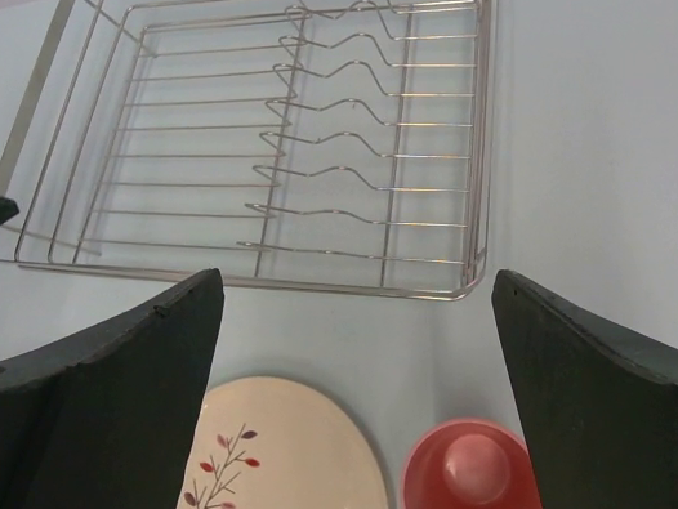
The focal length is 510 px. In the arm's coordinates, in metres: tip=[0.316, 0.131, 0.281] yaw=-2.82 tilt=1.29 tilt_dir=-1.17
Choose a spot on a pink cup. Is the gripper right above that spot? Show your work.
Pink cup: at (467, 474)
Where the gripper would land: (447, 359)
Gap right in the image ~ 0.009 m
Gap up in the image ~ -0.080 m
Image right, in the arm's axes = (cos(yaw), sin(yaw)) = (cos(-2.82), sin(-2.82)) = (-0.949, -0.316)
Image up, in the arm's axes = (-sin(yaw), cos(yaw)) = (0.316, -0.949)
Move = gap right * image right + gap up * image up = 0.009 * (-0.949, -0.316) + (-0.080) * (0.316, -0.949) = (-0.034, 0.073) m
Target = tip + move = (0.316, 0.131) + (-0.034, 0.073) = (0.282, 0.204) m
Length of the move = sqrt((-0.034)**2 + 0.073**2) = 0.081 m
Lined up (within 0.02 m)? 0.081 >= 0.02, so no
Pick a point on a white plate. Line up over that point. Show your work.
White plate: at (281, 461)
Where the gripper would land: (447, 359)
Gap right in the image ~ -0.131 m
Gap up in the image ~ -0.074 m
Image right, in the arm's axes = (cos(yaw), sin(yaw)) = (cos(-2.82), sin(-2.82)) = (-0.949, -0.316)
Image up, in the arm's axes = (-sin(yaw), cos(yaw)) = (0.316, -0.949)
Move = gap right * image right + gap up * image up = -0.131 * (-0.949, -0.316) + (-0.074) * (0.316, -0.949) = (0.101, 0.112) m
Target = tip + move = (0.316, 0.131) + (0.101, 0.112) = (0.417, 0.243) m
Length of the move = sqrt(0.101**2 + 0.112**2) = 0.151 m
Lined up before the move (within 0.02 m)? 0.151 >= 0.02, so no
